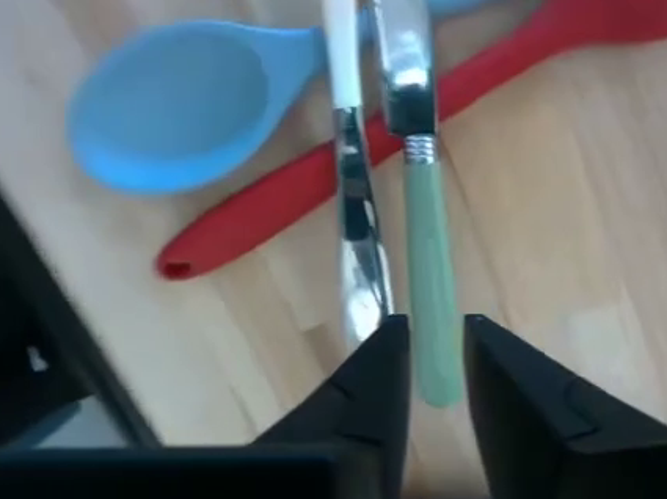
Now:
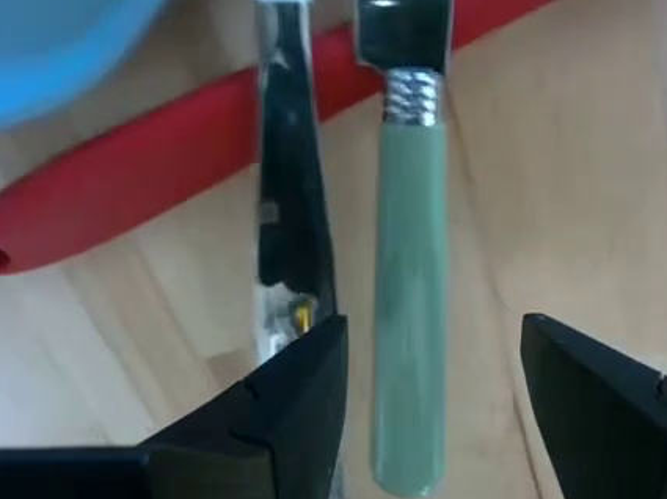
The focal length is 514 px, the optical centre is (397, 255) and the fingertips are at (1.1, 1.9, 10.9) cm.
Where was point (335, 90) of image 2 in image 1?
[378, 148]
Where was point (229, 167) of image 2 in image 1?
[317, 200]
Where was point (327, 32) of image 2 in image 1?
[372, 118]
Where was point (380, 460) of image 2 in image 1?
[424, 386]
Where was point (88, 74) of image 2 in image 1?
[235, 161]
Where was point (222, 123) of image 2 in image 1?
[312, 175]
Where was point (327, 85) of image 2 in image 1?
[374, 146]
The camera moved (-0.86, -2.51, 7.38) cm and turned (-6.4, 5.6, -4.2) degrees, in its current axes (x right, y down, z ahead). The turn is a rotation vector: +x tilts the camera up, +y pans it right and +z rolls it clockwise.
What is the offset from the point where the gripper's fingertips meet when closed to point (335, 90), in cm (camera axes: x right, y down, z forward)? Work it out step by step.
In image 1: (378, 148)
Lens distortion: small
Without the rotation = (378, 148) rotated by (6.4, -5.6, 4.2) degrees = (336, 82)
Shift in y = 82 - 90 = -8 px, too small to triangulate
Estimated depth ≈ 10.3 cm
Right of the camera = (x - centre x) * depth / focal length = (335 - 397) * 10.3 / 514 = -1.2 cm
Down from the camera = (y - centre y) * depth / focal length = (90 - 255) * 10.3 / 514 = -3.3 cm
Offset = (right, down, depth) - fingertips = (-1.2, -3.3, 10.3) - (1.1, 1.9, 10.9) = (-2.3, -5.2, -0.6) cm
Between the fingers? no
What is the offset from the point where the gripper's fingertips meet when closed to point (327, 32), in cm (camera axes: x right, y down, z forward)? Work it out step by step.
In image 1: (372, 118)
Lens distortion: small, but there's too little parallax to triangulate reliably
Estimated depth ≈ 10.2 cm
Right of the camera = (x - centre x) * depth / focal length = (327 - 397) * 10.2 / 514 = -1.4 cm
Down from the camera = (y - centre y) * depth / focal length = (32 - 255) * 10.2 / 514 = -4.4 cm
Offset = (right, down, depth) - fingertips = (-1.4, -4.4, 10.2) - (1.1, 1.9, 10.9) = (-2.5, -6.3, -0.7) cm
Between the fingers? no
